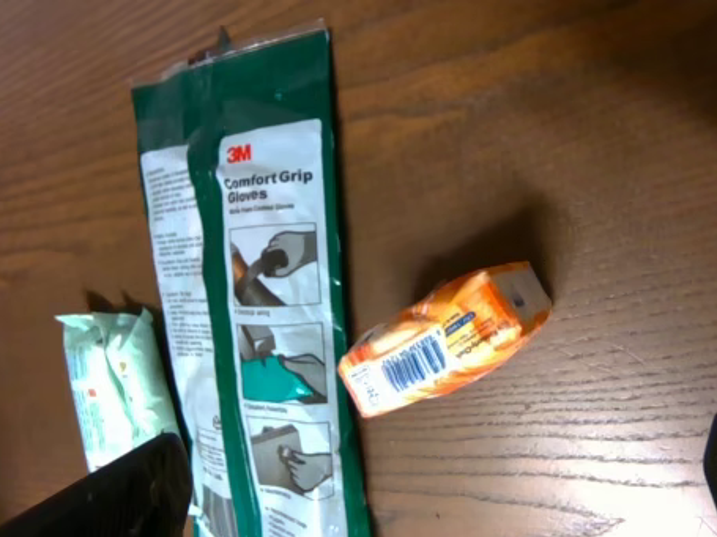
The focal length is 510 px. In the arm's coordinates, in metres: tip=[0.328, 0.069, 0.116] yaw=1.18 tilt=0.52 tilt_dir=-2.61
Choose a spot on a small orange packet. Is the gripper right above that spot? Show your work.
Small orange packet: at (459, 333)
Going straight down, the gripper lands at: (564, 332)
Gap right in the image ≈ -0.025 m
Gap up in the image ≈ 0.008 m
Image right, in the arm's axes = (cos(yaw), sin(yaw)) = (cos(1.18), sin(1.18)) = (0.381, 0.925)
Image up, in the arm's axes = (-sin(yaw), cos(yaw)) = (-0.925, 0.381)
Move = gap right × image right + gap up × image up = -0.025 × (0.381, 0.925) + 0.008 × (-0.925, 0.381) = (-0.017, -0.020) m
Target = tip + move = (0.328, 0.069) + (-0.017, -0.020) = (0.311, 0.049) m
Distance to move = √((-0.017)² + (-0.020)²) = 0.026 m
Lined up (within 0.02 m)? 0.026 ≥ 0.02, so no
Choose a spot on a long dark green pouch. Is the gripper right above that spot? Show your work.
Long dark green pouch: at (235, 112)
Going straight down, the gripper lands at: (564, 332)
Gap right in the image ≈ -0.162 m
Gap up in the image ≈ 0.097 m
Image right, in the arm's axes = (cos(yaw), sin(yaw)) = (cos(1.18), sin(1.18)) = (0.381, 0.925)
Image up, in the arm's axes = (-sin(yaw), cos(yaw)) = (-0.925, 0.381)
Move = gap right × image right + gap up × image up = -0.162 × (0.381, 0.925) + 0.097 × (-0.925, 0.381) = (-0.151, -0.113) m
Target = tip + move = (0.328, 0.069) + (-0.151, -0.113) = (0.177, -0.044) m
Distance to move = √((-0.151)² + (-0.113)²) = 0.189 m
Lined up (within 0.02 m)? 0.189 ≥ 0.02, so no
